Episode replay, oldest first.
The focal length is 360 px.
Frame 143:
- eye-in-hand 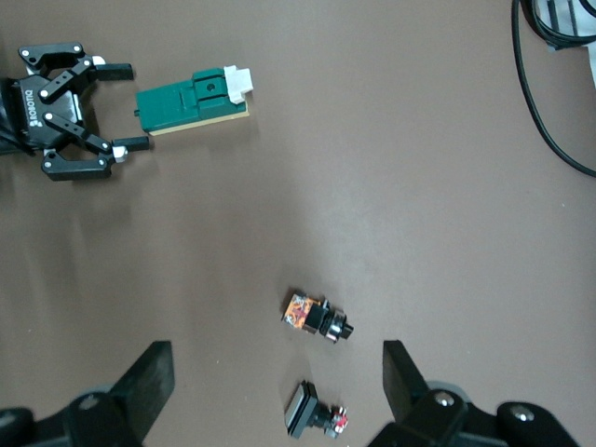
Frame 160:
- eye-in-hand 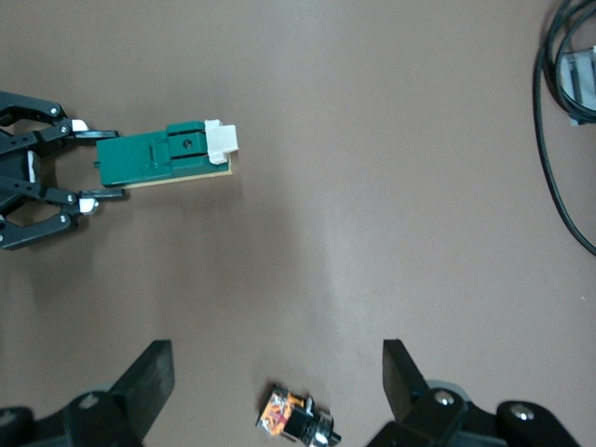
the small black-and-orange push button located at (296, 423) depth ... 33 cm.
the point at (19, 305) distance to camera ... 35 cm.
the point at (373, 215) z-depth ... 36 cm.
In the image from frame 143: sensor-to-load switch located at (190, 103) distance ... 40 cm.
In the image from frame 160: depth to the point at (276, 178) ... 36 cm.
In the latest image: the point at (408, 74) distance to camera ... 37 cm.
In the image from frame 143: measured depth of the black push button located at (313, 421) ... 40 cm.
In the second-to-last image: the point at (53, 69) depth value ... 42 cm.
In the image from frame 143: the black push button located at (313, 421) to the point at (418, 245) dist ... 23 cm.
